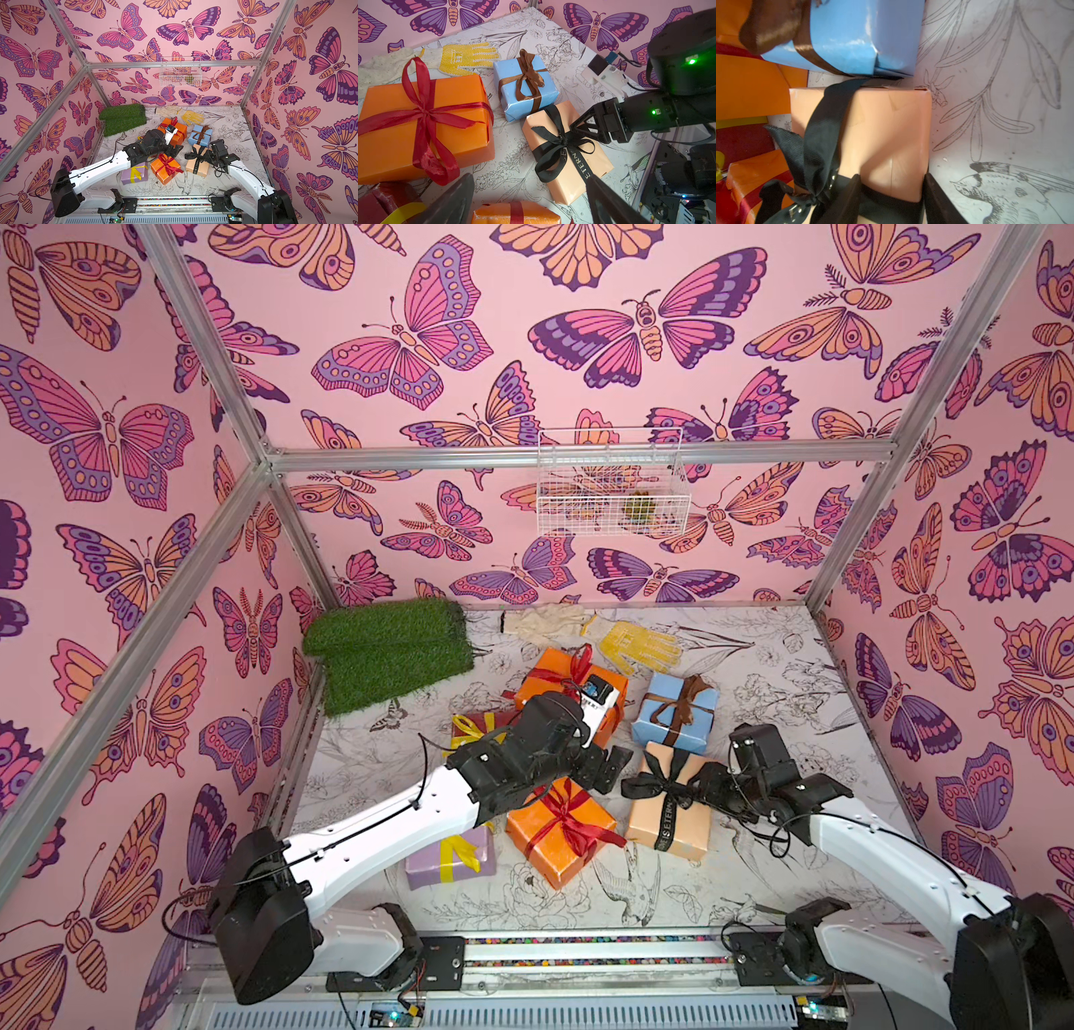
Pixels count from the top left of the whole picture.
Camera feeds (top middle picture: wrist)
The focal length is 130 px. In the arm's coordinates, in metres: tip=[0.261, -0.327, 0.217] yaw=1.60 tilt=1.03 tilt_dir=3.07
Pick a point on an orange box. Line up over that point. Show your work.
Orange box: at (455, 93)
Spot straight below the gripper: (515, 188)
Offset right in the image ~ -0.121 m
Offset up in the image ~ 0.134 m
Image right, in the arm's axes = (cos(yaw), sin(yaw)) = (cos(1.60), sin(1.60)) = (-0.029, 1.000)
Image up, in the arm's axes = (-sin(yaw), cos(yaw)) = (-1.000, -0.029)
Move = offset right * image right + offset up * image up = -0.121 * (-0.029, 1.000) + 0.134 * (-1.000, -0.029) = (-0.130, -0.125) m
Goal = tip + move = (0.261, -0.327) + (-0.130, -0.125) = (0.131, -0.452) m
Distance to move = sqrt((-0.130)**2 + (-0.125)**2) = 0.180 m
Lined up to begin with (within 0.02 m)? 0.180 >= 0.02, so no
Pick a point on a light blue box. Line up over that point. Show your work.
Light blue box: at (510, 77)
Spot straight below the gripper: (515, 188)
Offset right in the image ~ -0.030 m
Offset up in the image ~ 0.211 m
Image right, in the arm's axes = (cos(yaw), sin(yaw)) = (cos(1.60), sin(1.60)) = (-0.029, 1.000)
Image up, in the arm's axes = (-sin(yaw), cos(yaw)) = (-1.000, -0.029)
Move = offset right * image right + offset up * image up = -0.030 * (-0.029, 1.000) + 0.211 * (-1.000, -0.029) = (-0.210, -0.036) m
Goal = tip + move = (0.261, -0.327) + (-0.210, -0.036) = (0.051, -0.363) m
Distance to move = sqrt((-0.210)**2 + (-0.036)**2) = 0.213 m
Lined up to begin with (within 0.02 m)? 0.213 >= 0.02, so no
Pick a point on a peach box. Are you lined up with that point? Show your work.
Peach box: at (599, 161)
Spot straight below the gripper: (515, 188)
Offset right in the image ~ 0.170 m
Offset up in the image ~ 0.044 m
Image right, in the arm's axes = (cos(yaw), sin(yaw)) = (cos(1.60), sin(1.60)) = (-0.029, 1.000)
Image up, in the arm's axes = (-sin(yaw), cos(yaw)) = (-1.000, -0.029)
Move = offset right * image right + offset up * image up = 0.170 * (-0.029, 1.000) + 0.044 * (-1.000, -0.029) = (-0.049, 0.169) m
Goal = tip + move = (0.261, -0.327) + (-0.049, 0.169) = (0.212, -0.158) m
Distance to move = sqrt((-0.049)**2 + 0.169**2) = 0.176 m
Lined up (within 0.02 m)? 0.176 >= 0.02, so no
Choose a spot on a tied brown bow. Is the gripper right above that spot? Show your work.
Tied brown bow: at (528, 75)
Spot straight below the gripper: (515, 188)
Offset right in the image ~ 0.011 m
Offset up in the image ~ 0.214 m
Image right, in the arm's axes = (cos(yaw), sin(yaw)) = (cos(1.60), sin(1.60)) = (-0.029, 1.000)
Image up, in the arm's axes = (-sin(yaw), cos(yaw)) = (-1.000, -0.029)
Move = offset right * image right + offset up * image up = 0.011 * (-0.029, 1.000) + 0.214 * (-1.000, -0.029) = (-0.214, 0.005) m
Goal = tip + move = (0.261, -0.327) + (-0.214, 0.005) = (0.047, -0.322) m
Distance to move = sqrt((-0.214)**2 + 0.005**2) = 0.214 m
Lined up (within 0.02 m)? 0.214 >= 0.02, so no
